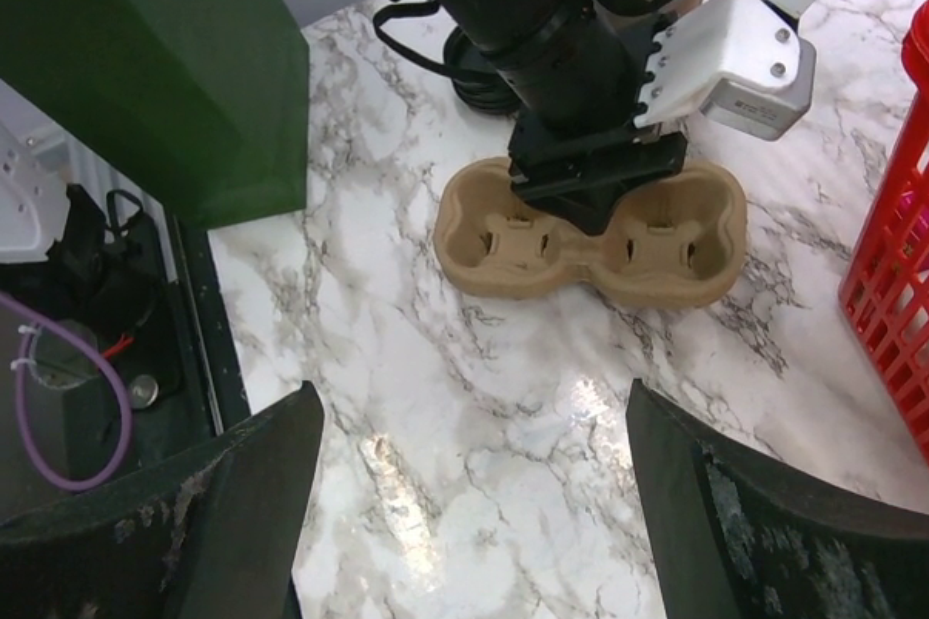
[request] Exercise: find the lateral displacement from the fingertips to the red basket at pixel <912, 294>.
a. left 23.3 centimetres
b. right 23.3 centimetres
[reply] b
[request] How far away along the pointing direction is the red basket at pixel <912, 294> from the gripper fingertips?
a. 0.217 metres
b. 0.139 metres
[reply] b
